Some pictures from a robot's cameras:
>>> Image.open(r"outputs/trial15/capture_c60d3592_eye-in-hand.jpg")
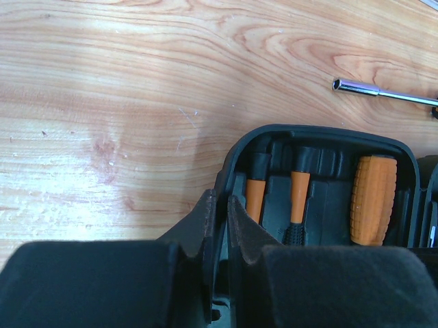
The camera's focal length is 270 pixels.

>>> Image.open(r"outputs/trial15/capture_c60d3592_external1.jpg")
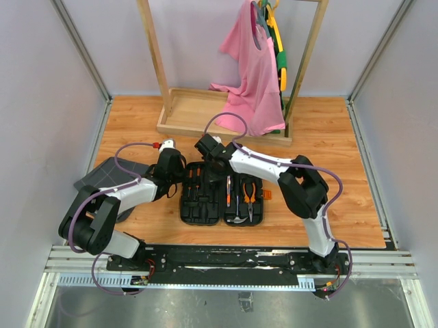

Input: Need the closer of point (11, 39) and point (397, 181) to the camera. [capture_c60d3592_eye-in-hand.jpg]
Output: Between point (397, 181) and point (11, 39), the nearer to the camera turns out to be point (11, 39).
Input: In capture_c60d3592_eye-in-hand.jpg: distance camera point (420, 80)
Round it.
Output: Relative to the camera, point (420, 80) sits at a depth of 22 centimetres.
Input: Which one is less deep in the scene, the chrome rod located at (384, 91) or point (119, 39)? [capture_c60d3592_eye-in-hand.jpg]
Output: Between the chrome rod located at (384, 91) and point (119, 39), the lens is nearest to point (119, 39).
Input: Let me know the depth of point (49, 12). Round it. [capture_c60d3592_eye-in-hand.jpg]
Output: The distance between the lens and point (49, 12) is 14 centimetres.
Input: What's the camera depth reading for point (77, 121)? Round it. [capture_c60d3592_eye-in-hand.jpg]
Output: Point (77, 121) appears at a camera distance of 15 centimetres.
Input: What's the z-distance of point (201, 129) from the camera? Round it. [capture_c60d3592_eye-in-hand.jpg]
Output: The estimated depth of point (201, 129) from the camera is 17 centimetres.
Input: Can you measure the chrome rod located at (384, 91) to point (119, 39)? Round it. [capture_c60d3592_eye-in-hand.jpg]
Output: As the crow flies, the chrome rod located at (384, 91) to point (119, 39) is 19 centimetres.
